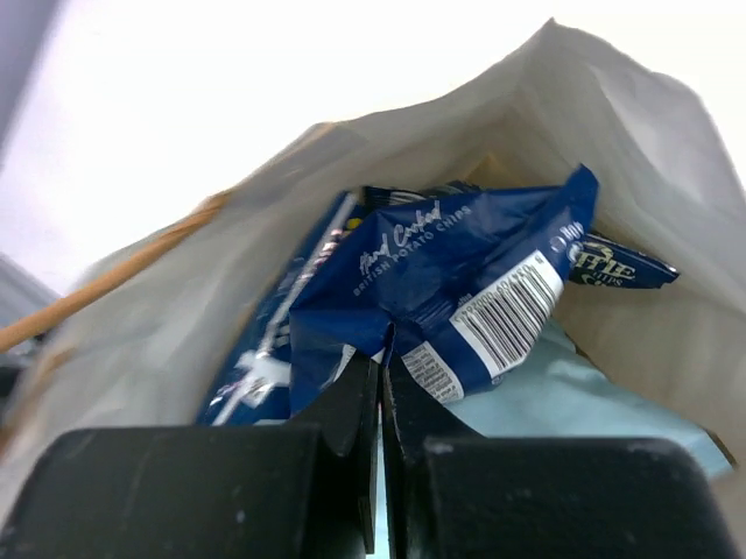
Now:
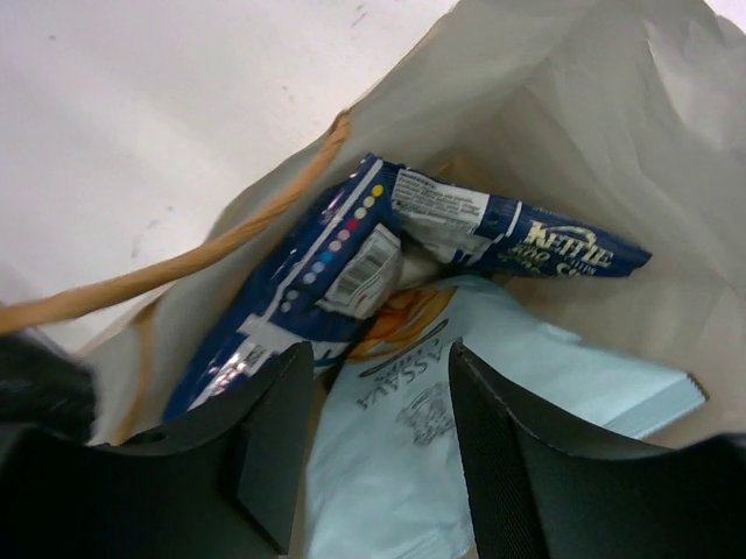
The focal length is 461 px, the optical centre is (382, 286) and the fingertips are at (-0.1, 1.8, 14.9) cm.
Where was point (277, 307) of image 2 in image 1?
[272, 342]
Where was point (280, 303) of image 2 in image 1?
[275, 338]
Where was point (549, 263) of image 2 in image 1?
[575, 273]
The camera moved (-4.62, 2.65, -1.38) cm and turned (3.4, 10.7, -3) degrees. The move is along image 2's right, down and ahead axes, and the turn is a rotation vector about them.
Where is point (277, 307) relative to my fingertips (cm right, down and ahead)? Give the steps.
Match in image 1: (272, 342)
Lens distortion: small
Corrected for the turn = (272, 342) rotated by (-3.4, -10.7, 3) degrees = (170, 366)
Shift in x = 170 - 277 = -107 px
Pixels from centre = 170 - 382 = -212 px
Depth = (focal length × move right - pixels from centre × move ahead) / shift = (461 × (-4.62) - (-212) × (-1.38)) / (-107) = (-2129.82 - 292.56) / (-107) = -2422.38 / (-107) = 22.6 cm
Right of the camera = (x - centre x) × depth / focal length = (277 - 382) × 22.6 / 461 = -5.1 cm
Down from the camera = (y - centre y) × depth / focal length = (307 - 286) × 22.6 / 461 = 1.0 cm
From the fingertips = (right, down, depth) - fingertips = (-5.1, 1.0, 22.6) - (-0.1, 1.8, 14.9) = (-5.0, -0.8, 7.7) cm
If I closed now, would that point be between the fingertips? no
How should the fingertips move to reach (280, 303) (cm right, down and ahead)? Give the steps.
Match in image 1: (275, 338)
Lens distortion: small
Corrected for the turn = (275, 338) rotated by (-3.4, -10.7, 3) degrees = (174, 362)
Shift in x = 174 - 280 = -106 px
Pixels from centre = 174 - 382 = -208 px
Depth = (focal length × move right - pixels from centre × move ahead) / shift = (461 × (-4.62) - (-208) × (-1.38)) / (-106) = (-2129.82 - 287.04) / (-106) = -2416.86 / (-106) = 22.8 cm
Right of the camera = (x - centre x) × depth / focal length = (280 - 382) × 22.8 / 461 = -5.0 cm
Down from the camera = (y - centre y) × depth / focal length = (303 - 286) × 22.8 / 461 = 0.8 cm
From the fingertips = (right, down, depth) - fingertips = (-5.0, 0.8, 22.8) - (-0.1, 1.8, 14.9) = (-4.9, -1.0, 7.9) cm
If I closed now, would that point be between the fingertips? no
